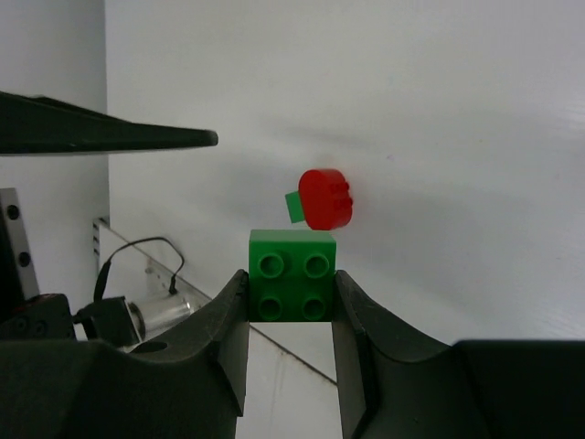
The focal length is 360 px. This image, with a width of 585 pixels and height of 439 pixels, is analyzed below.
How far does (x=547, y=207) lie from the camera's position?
258 millimetres

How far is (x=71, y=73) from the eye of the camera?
0.676 meters

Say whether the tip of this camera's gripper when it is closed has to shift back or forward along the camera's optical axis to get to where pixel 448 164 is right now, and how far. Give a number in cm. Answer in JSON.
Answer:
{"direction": "forward", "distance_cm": 14.9}

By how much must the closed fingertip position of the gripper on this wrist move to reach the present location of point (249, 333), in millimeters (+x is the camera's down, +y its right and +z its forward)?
(130, -63, 345)

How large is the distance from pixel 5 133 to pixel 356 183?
0.957ft

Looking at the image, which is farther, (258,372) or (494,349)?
(258,372)

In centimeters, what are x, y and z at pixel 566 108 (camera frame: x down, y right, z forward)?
(-7.7, 18.4, 24.2)

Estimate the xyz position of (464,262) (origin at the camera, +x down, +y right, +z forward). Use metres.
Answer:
(0.034, 0.141, 0.301)

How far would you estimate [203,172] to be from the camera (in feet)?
1.669

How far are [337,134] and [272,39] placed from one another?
13.6 cm

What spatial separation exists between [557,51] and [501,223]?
0.124 meters

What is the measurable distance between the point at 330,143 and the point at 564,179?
200 millimetres

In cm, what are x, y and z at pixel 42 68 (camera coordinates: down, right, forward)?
(-27.7, -45.8, 64.0)

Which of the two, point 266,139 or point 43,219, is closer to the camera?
point 266,139

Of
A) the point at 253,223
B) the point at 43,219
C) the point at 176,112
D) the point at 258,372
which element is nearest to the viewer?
the point at 253,223

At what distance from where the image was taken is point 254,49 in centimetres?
41.3

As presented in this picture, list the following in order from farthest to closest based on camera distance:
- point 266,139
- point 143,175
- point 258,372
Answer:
1. point 143,175
2. point 258,372
3. point 266,139

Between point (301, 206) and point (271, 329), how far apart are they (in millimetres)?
190

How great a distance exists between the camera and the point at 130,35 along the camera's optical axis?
0.578 metres

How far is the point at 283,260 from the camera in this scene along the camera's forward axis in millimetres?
130

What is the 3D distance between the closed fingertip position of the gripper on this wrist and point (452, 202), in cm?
20.4

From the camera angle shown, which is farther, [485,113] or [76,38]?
[76,38]

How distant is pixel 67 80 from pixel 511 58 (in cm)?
73.8

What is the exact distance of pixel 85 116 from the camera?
0.372 feet

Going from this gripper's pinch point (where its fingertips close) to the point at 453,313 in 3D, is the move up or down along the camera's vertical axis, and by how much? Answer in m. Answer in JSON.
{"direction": "down", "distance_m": 0.057}

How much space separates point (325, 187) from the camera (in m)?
0.342

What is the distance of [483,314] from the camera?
297 millimetres
